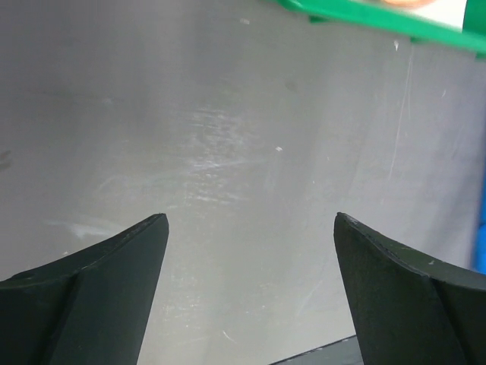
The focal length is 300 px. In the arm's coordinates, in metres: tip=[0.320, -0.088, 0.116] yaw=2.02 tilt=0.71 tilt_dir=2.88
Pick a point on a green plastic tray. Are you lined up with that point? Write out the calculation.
Green plastic tray: at (382, 17)
Going straight down, the gripper lands at: (187, 168)
Gap right in the image ≈ 0.120 m
Gap up in the image ≈ 0.104 m
Image right, in the arm's axes = (cos(yaw), sin(yaw)) = (cos(2.02), sin(2.02)) = (-0.434, 0.901)
Image up, in the arm's axes = (-sin(yaw), cos(yaw)) = (-0.901, -0.434)
Move = gap right × image right + gap up × image up = 0.120 × (-0.434, 0.901) + 0.104 × (-0.901, -0.434) = (-0.146, 0.063) m
Goal = tip + move = (0.320, -0.088) + (-0.146, 0.063) = (0.174, -0.025) m
Distance to move = √((-0.146)² + 0.063²) = 0.159 m
Lined up (within 0.02 m)? 0.159 ≥ 0.02, so no
